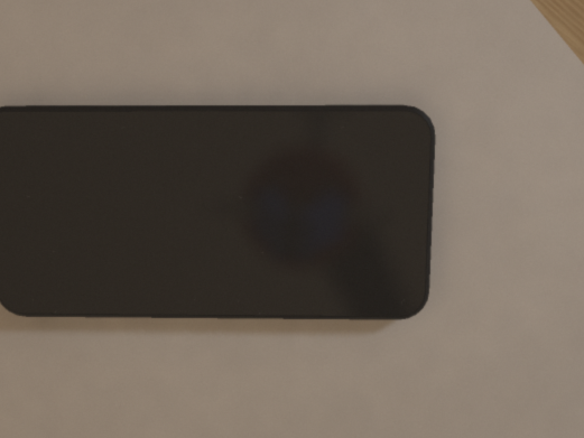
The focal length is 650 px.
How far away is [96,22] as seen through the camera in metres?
0.225

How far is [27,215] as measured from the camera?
0.231 m

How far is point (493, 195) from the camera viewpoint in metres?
0.230

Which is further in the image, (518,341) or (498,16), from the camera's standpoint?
(518,341)

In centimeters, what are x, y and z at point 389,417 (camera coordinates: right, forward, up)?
(3.7, 24.8, -7.6)

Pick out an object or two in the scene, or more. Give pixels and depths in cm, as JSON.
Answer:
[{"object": "phone", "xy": [210, 211], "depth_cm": 22.7}]

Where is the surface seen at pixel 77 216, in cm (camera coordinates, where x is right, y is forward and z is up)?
(-7.5, 23.0, 0.1)

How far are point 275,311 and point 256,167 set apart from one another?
0.052 m

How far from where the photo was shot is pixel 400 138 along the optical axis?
0.220 metres

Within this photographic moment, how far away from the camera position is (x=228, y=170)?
8.84 inches

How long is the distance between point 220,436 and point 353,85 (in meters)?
0.142

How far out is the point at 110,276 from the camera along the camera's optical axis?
23.4 cm

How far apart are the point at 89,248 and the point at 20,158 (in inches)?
1.51

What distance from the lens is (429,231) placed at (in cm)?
22.6

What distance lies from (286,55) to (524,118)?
0.278 ft

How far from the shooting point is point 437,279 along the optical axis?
23.7 centimetres
